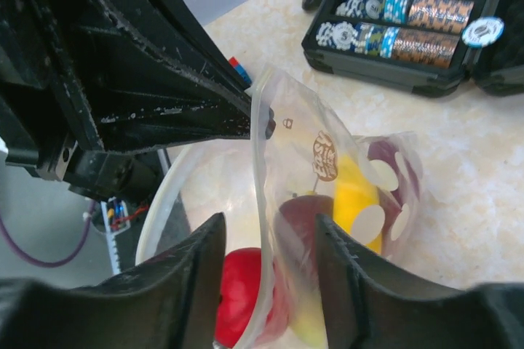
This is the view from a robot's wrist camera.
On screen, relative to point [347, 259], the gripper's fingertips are higher.
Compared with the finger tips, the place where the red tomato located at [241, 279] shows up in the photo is lower.
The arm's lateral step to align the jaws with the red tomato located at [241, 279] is 1in to the left.
